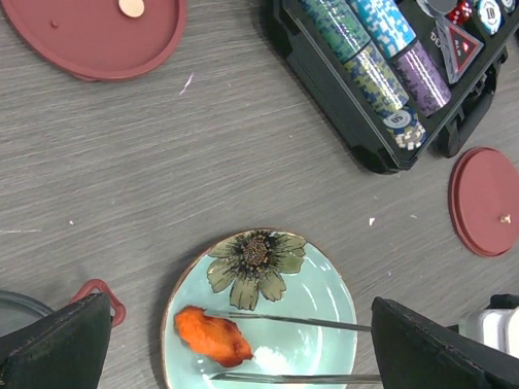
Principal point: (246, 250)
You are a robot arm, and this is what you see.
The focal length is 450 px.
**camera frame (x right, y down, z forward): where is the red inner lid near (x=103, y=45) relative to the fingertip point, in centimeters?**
[-11.5, -18.4, 21.2]

